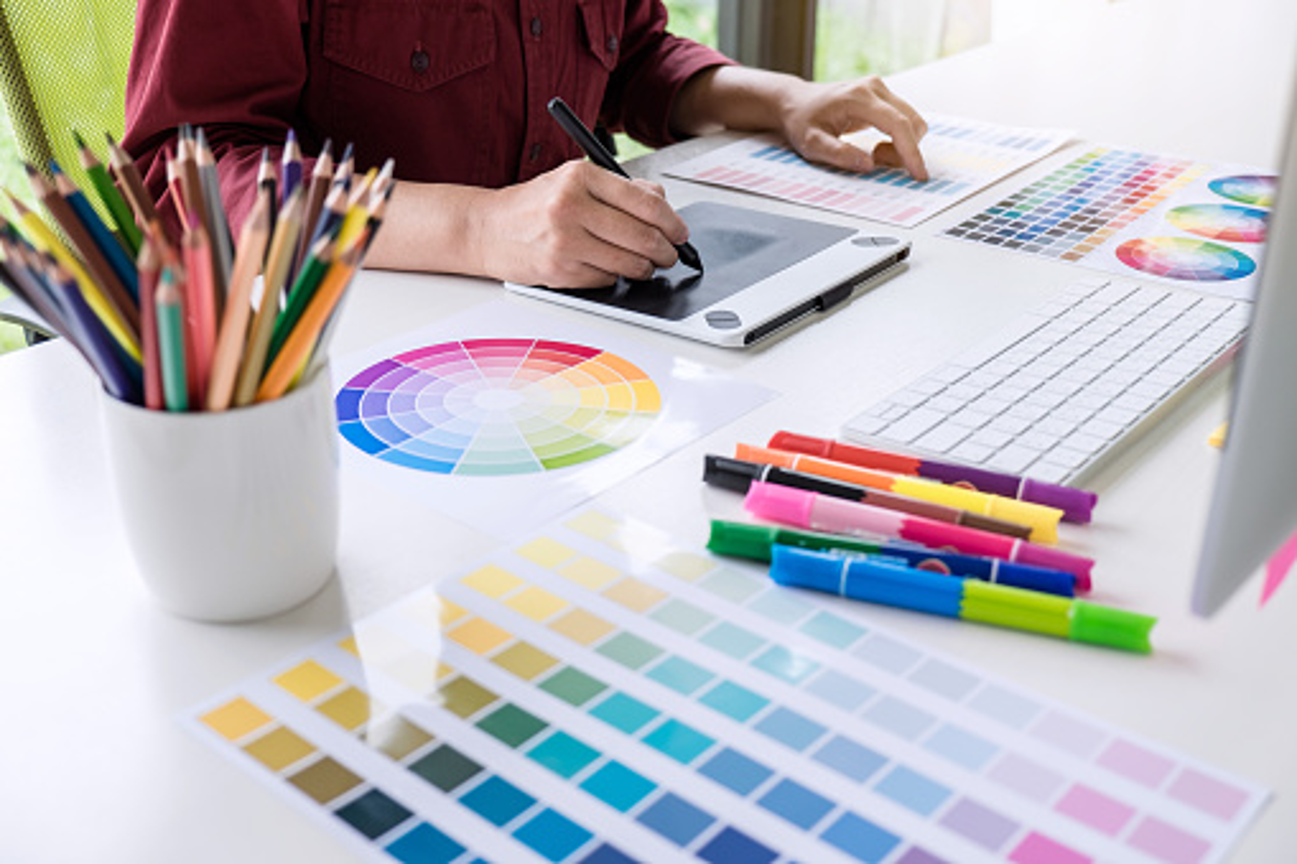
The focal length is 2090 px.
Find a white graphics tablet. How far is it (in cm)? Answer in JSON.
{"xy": [745, 279], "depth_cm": 111.2}
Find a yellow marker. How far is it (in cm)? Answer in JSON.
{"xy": [916, 490], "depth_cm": 88.4}
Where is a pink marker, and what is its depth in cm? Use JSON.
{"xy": [903, 528], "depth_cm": 86.1}
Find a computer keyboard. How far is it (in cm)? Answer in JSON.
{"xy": [1063, 383], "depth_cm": 98.8}
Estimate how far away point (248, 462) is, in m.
0.795
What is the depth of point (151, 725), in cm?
77.4
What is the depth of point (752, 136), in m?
1.435
